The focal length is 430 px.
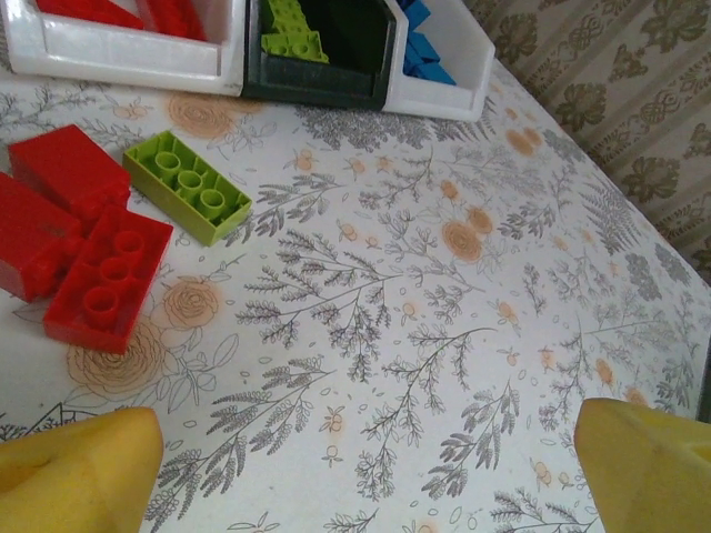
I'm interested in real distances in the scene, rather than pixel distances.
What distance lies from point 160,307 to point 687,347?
19.71 inches

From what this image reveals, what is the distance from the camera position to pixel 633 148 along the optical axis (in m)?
0.589

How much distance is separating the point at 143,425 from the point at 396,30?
1.096ft

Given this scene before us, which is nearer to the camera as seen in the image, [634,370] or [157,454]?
[157,454]

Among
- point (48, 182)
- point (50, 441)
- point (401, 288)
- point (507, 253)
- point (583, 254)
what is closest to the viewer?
point (50, 441)

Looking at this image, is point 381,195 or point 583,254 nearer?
point 381,195

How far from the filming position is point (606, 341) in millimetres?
383

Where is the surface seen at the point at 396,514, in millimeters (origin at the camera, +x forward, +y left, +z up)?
(218, -19, -126)

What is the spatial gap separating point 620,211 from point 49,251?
0.590 m

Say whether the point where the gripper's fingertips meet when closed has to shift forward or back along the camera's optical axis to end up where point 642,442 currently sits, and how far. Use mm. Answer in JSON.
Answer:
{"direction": "back", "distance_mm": 21}

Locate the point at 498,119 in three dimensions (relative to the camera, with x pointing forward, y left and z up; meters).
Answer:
(0.510, -0.164, 0.175)

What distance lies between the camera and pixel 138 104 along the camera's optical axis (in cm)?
27.3

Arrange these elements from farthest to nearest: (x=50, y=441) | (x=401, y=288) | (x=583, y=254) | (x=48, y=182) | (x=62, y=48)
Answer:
(x=583, y=254) > (x=401, y=288) > (x=62, y=48) > (x=48, y=182) > (x=50, y=441)

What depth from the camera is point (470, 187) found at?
406 millimetres

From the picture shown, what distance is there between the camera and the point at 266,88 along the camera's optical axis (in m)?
0.289

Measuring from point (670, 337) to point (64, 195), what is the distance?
0.525 metres

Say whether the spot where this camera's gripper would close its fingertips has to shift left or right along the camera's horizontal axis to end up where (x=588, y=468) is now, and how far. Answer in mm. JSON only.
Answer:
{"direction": "right", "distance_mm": 46}

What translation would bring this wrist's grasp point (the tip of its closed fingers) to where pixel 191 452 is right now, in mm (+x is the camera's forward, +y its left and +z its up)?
(96, 76, -48)

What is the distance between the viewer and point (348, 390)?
0.241 metres

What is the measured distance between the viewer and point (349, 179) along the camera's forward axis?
33.2 centimetres

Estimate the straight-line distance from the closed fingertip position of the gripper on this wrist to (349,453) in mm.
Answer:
144

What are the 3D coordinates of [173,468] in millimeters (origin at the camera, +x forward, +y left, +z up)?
(184, 80, -86)

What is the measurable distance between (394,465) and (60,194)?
0.687ft

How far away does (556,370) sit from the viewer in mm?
331

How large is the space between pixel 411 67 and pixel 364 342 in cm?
27.8

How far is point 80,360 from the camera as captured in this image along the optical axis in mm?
188

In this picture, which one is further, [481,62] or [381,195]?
[481,62]
